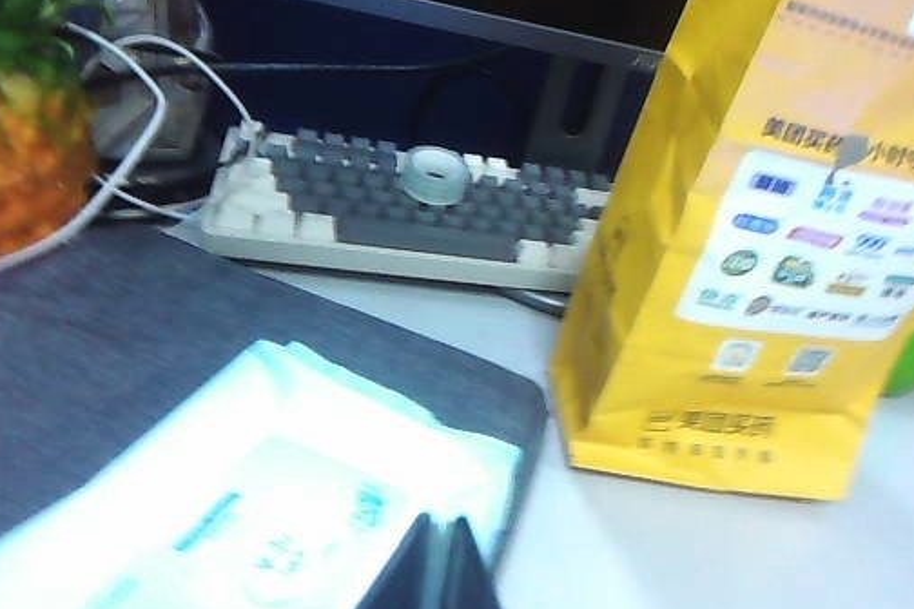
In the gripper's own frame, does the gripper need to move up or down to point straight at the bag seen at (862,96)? To aim directly at the bag seen at (862,96), the end effector must shift, in its own frame, down.
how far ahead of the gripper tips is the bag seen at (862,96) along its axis Something like 23.0 cm.
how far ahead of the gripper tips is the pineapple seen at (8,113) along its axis Something like 29.1 cm.
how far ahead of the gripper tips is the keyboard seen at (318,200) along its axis Something like 38.9 cm.
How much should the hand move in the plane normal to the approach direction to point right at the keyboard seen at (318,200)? To line the gripper up with the keyboard seen at (318,200) in its own frame, it should move 12.3 cm to the left and 17.4 cm down.
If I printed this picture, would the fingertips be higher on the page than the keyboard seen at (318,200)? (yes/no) No.
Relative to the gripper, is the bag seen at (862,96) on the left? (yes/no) no
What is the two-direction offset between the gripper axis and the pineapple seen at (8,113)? In the gripper's own frame, pointing the fingers straight at the pineapple seen at (8,113) calls for a shift of 23.4 cm to the left and 7.4 cm down.
